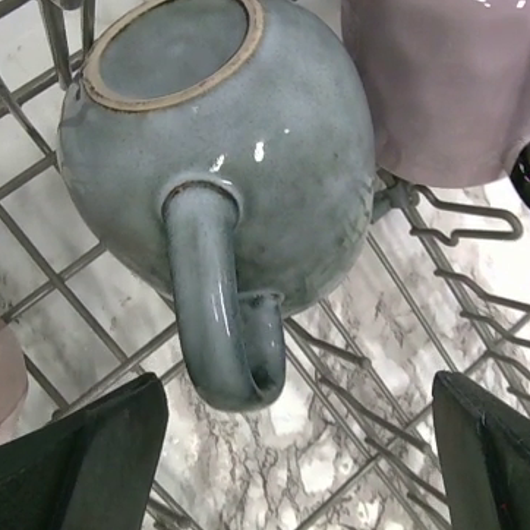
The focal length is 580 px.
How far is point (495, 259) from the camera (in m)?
0.359
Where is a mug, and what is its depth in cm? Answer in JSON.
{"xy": [215, 132], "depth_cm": 13.9}
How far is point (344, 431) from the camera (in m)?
0.320
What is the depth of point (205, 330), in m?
0.140
